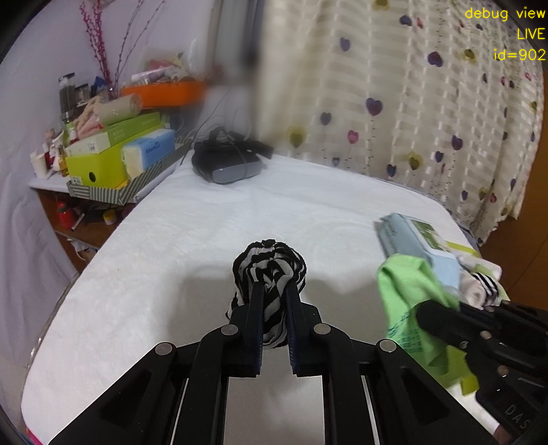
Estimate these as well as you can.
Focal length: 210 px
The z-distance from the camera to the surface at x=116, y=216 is 68.2 centimeters.
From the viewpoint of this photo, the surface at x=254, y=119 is 58.7 centimeters away.
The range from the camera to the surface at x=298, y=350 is 6.7 centimeters.
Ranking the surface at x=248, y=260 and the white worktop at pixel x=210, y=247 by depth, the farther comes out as the white worktop at pixel x=210, y=247.
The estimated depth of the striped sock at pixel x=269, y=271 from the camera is 12.2 centimeters.
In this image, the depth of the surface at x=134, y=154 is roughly 37.2 centimeters.
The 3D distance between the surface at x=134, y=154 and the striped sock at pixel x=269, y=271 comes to 42.6 centimeters.
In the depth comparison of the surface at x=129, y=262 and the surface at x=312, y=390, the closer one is the surface at x=312, y=390.
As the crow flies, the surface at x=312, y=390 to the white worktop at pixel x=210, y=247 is 21.4 centimeters.
